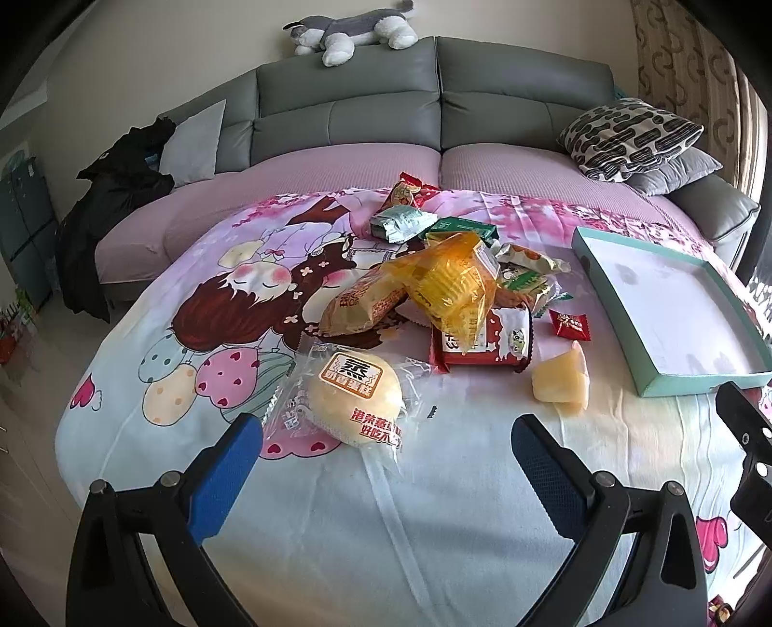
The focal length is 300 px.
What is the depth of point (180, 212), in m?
0.69
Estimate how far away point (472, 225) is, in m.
0.32
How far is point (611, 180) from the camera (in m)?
0.49
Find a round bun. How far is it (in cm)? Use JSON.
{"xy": [333, 405], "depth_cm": 14.7}
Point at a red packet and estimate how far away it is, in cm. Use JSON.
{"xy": [572, 327], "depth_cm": 20.9}
